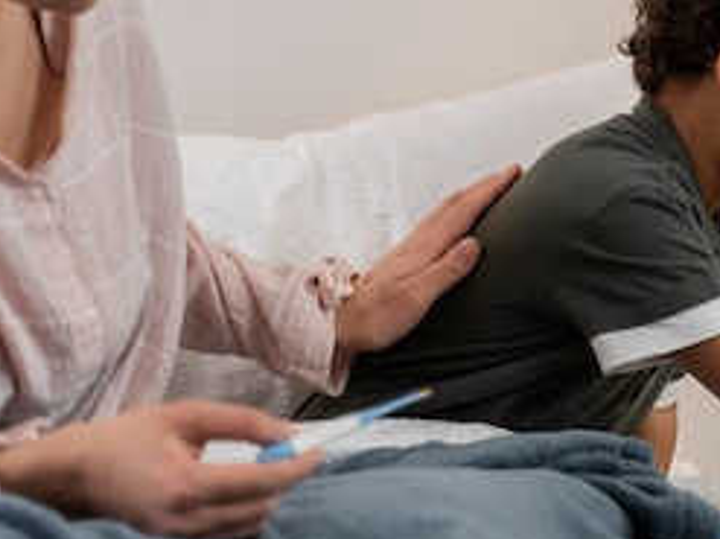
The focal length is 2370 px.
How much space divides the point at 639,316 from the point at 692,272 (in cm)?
6

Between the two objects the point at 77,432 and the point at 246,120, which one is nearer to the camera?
the point at 77,432

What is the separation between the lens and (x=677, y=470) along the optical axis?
7.21 feet

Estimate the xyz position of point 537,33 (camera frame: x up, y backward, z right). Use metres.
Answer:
(0.25, -2.49, 0.19)

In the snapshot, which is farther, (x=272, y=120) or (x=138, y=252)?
(x=272, y=120)

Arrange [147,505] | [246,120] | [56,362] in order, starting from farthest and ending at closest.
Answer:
1. [246,120]
2. [56,362]
3. [147,505]

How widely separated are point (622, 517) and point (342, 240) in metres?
0.60

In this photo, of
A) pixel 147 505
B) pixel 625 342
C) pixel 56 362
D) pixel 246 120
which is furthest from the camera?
pixel 246 120

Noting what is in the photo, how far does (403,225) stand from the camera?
2.07 metres

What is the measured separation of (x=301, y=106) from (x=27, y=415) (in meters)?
0.95

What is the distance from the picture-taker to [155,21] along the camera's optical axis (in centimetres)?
238

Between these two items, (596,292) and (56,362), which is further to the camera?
(596,292)

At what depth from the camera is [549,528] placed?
1.44 m

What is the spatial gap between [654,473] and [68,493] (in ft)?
1.45

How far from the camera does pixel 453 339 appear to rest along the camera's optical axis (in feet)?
6.39

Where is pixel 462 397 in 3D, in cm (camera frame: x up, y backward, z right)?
(-10, -193, 8)

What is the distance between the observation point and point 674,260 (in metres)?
1.89

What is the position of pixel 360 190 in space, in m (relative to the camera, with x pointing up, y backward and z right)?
(0.07, -2.09, 0.00)

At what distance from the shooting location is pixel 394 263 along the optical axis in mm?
1943

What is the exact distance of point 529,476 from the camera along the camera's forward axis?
1474 mm

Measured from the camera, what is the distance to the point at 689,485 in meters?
1.70

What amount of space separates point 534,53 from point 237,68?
1.05ft

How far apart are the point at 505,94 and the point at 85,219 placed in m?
0.70
